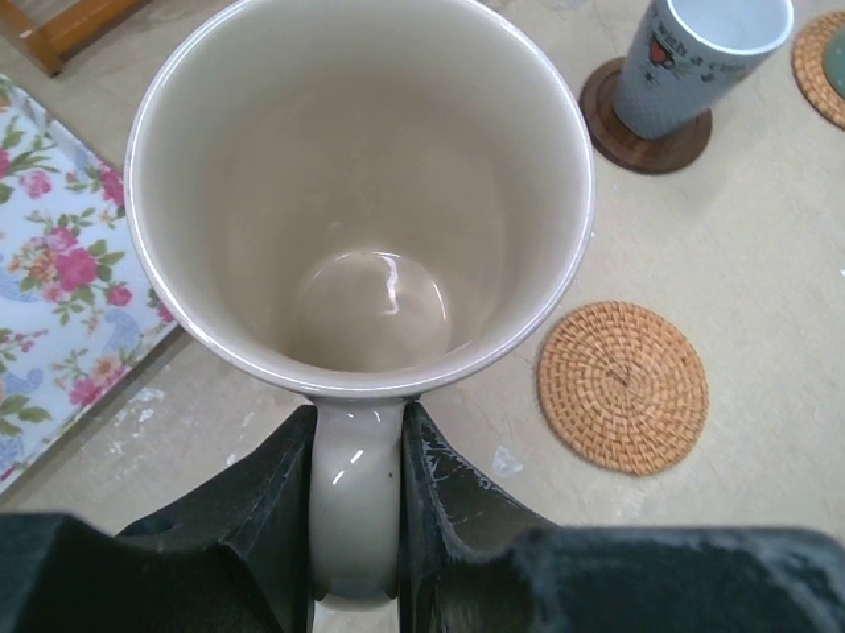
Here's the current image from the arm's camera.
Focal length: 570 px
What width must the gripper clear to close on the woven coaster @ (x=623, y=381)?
9.9 centimetres.

